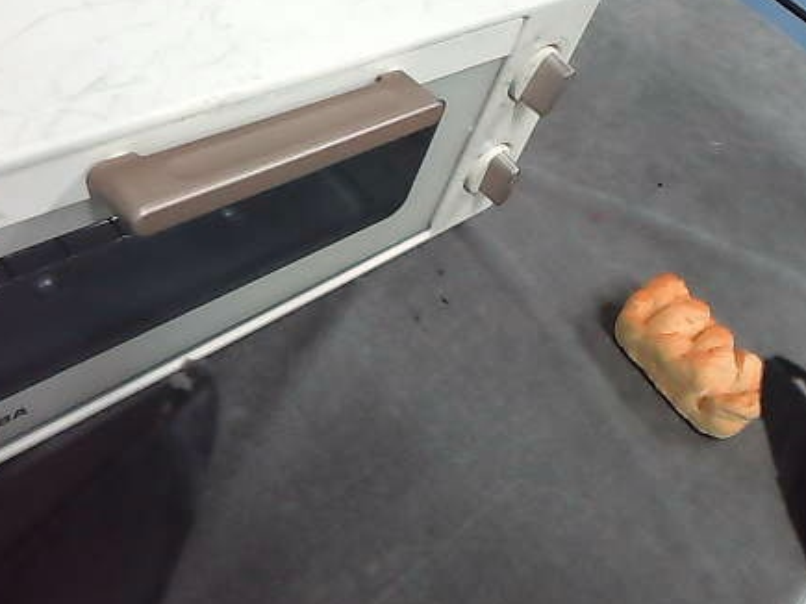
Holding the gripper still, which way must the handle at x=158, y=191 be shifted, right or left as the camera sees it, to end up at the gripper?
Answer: Right.
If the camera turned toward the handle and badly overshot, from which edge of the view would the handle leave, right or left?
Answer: Right.
